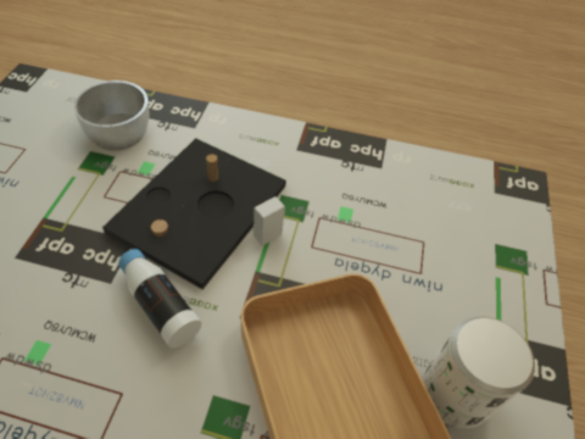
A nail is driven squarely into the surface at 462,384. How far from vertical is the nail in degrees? 90°
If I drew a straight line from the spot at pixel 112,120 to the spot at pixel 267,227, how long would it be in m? 0.33 meters
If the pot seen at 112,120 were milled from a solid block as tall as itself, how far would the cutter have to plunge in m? 0.05 meters
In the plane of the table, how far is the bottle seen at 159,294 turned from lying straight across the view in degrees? 50°
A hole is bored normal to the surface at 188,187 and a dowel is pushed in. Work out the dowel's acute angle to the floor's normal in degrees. 0°
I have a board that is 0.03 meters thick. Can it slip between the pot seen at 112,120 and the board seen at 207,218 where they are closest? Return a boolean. true
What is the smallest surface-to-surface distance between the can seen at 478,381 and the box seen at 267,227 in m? 0.24 meters
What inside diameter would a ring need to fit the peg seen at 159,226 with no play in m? 0.02 meters
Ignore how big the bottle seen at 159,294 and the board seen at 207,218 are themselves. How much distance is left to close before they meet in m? 0.01 meters
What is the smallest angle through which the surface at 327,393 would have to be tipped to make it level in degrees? 0°
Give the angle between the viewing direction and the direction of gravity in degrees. 39°
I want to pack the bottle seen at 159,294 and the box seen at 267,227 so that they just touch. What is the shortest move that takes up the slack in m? 0.13 meters
